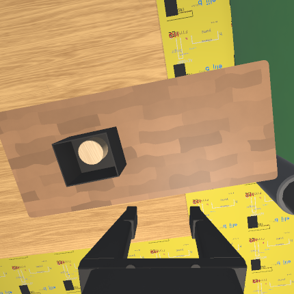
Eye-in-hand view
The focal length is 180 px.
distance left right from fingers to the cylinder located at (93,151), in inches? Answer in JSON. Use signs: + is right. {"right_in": -5.0}
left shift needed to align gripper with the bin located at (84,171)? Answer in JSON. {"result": true}
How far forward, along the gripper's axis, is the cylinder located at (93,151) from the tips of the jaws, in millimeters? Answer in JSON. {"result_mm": 187}
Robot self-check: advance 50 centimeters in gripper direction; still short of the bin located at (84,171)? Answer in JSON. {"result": false}
